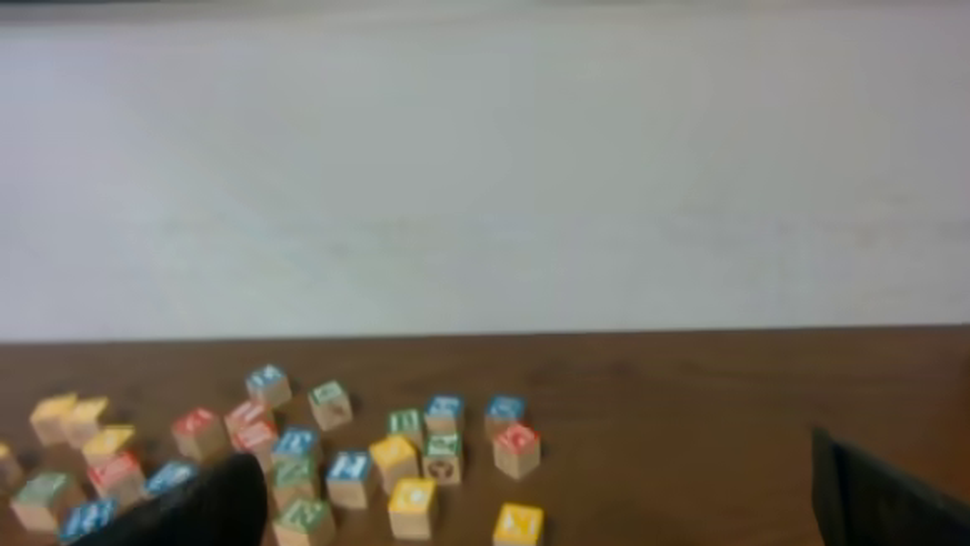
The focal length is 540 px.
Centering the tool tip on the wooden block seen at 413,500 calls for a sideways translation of 0.09 m left.
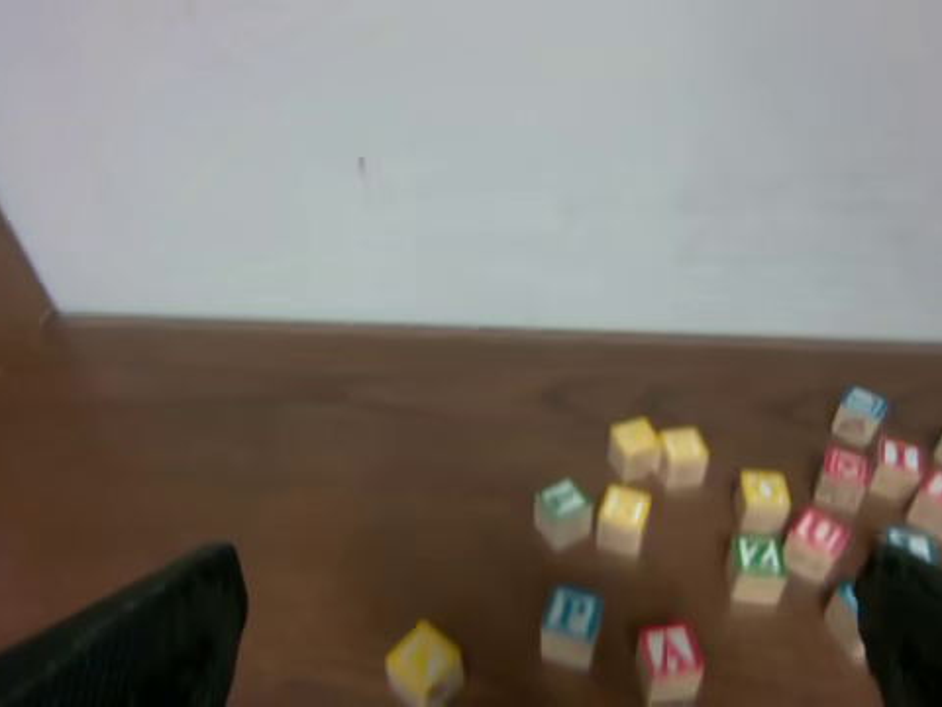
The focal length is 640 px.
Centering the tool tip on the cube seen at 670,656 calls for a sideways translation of 0.07 m right.
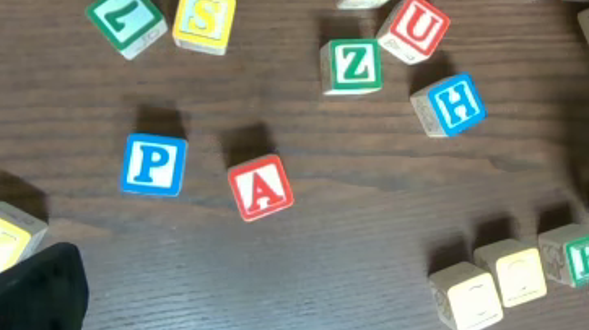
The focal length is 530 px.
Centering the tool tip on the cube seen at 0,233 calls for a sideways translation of 0.17 m left.
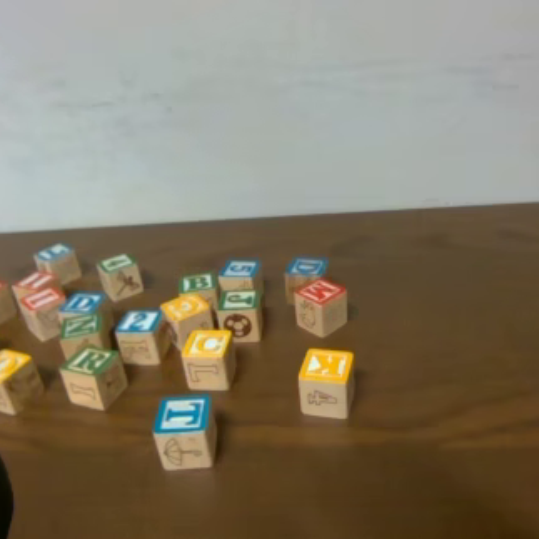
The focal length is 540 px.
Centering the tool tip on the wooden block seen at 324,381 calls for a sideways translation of 0.03 m right.
